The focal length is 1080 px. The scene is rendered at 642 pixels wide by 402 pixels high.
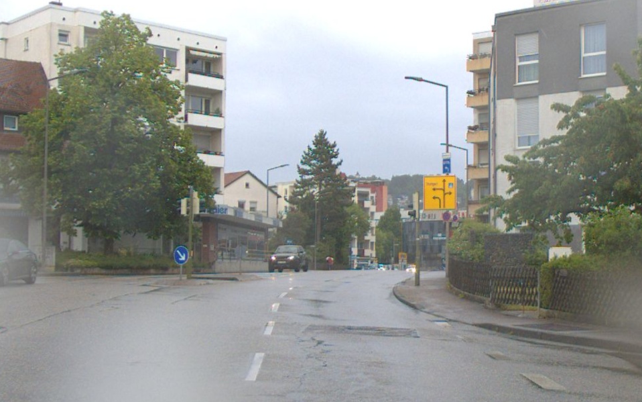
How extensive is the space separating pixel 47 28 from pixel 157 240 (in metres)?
15.4

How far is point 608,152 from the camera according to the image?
2923cm

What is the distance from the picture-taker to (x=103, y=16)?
64.0 m

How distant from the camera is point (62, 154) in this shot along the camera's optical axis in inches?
2343

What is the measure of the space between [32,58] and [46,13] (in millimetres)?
3383

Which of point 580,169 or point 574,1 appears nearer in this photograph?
point 580,169

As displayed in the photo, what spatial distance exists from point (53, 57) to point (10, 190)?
13.0 metres

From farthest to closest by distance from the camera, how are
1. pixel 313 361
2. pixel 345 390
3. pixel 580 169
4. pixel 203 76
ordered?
pixel 203 76
pixel 580 169
pixel 313 361
pixel 345 390

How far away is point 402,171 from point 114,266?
61.3 ft

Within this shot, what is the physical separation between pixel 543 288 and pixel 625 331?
11.4 ft

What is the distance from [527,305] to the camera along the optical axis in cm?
2542

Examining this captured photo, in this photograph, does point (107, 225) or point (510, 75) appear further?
point (107, 225)

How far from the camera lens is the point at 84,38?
74.4m

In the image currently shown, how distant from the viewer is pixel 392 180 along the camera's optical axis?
48.7 m

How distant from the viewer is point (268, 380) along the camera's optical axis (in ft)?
39.0

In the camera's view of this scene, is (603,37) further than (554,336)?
Yes

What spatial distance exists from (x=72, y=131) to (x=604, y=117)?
3930cm

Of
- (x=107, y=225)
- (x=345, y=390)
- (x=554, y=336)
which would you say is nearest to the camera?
(x=345, y=390)

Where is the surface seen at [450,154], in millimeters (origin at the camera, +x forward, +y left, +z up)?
(48511, -5837, 2026)

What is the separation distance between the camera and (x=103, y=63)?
61.8 meters

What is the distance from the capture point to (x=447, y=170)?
4853 cm

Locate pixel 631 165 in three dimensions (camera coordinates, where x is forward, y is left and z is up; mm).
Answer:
(26638, -7755, 855)

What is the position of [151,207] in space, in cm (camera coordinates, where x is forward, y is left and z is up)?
(6227, 963, -35)
